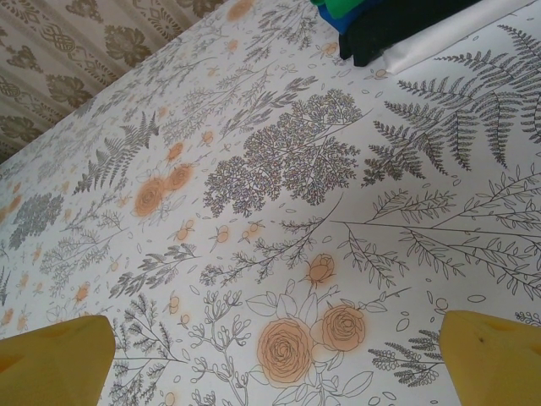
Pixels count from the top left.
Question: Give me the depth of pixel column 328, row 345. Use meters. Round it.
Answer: 0.20

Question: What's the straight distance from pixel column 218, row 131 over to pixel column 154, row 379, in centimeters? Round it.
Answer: 23

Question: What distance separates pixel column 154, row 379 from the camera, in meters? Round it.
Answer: 0.25

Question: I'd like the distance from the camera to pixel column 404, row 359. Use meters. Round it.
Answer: 0.17

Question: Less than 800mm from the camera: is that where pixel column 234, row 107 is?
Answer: yes

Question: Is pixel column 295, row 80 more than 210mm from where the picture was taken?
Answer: yes

